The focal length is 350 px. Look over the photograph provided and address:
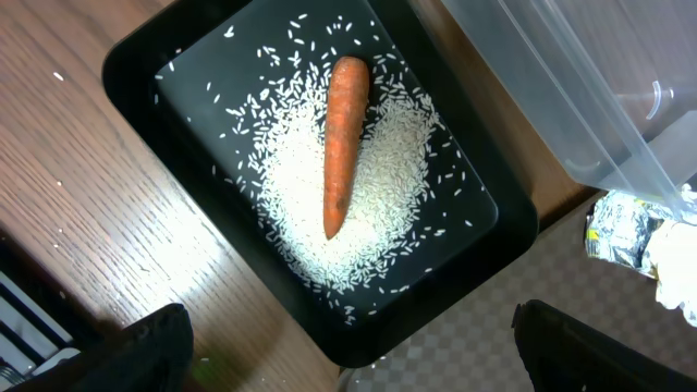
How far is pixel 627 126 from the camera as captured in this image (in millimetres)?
197

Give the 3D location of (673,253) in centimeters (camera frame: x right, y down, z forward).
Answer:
(26.6, 4.7, 28.9)

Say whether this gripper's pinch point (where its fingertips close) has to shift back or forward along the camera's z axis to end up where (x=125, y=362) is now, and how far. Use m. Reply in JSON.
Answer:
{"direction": "back", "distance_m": 0.026}

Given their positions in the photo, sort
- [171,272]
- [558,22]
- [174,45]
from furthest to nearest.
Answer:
[171,272], [174,45], [558,22]

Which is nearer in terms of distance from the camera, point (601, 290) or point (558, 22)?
point (558, 22)

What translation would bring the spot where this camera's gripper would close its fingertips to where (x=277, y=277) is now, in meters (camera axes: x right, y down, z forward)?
(-0.056, 0.027, 0.174)

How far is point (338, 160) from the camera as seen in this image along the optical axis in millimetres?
248

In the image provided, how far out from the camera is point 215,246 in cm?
27.4

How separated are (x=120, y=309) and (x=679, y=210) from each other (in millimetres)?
391

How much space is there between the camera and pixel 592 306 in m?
0.322

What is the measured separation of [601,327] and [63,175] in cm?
46.9

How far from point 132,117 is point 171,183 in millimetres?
60

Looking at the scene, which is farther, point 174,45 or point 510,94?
point 510,94

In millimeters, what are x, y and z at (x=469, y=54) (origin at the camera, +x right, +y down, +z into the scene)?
(91, -109, 270)

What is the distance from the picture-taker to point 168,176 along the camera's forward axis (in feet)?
0.853

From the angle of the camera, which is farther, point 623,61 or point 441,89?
point 623,61

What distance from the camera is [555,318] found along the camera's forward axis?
81 mm

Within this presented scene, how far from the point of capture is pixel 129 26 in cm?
24.0

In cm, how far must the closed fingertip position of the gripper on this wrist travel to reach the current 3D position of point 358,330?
21.5

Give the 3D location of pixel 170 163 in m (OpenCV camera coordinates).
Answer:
(-0.116, -0.021, 0.226)

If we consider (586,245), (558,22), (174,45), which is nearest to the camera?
(558,22)

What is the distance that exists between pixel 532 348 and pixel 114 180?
0.280 metres

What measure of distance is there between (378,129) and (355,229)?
80 millimetres

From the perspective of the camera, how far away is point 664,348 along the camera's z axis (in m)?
0.340

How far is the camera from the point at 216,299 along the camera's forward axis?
282 millimetres

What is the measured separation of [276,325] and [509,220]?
0.209 meters

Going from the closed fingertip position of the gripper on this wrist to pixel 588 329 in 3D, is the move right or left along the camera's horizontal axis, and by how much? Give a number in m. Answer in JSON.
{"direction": "right", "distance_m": 0.052}
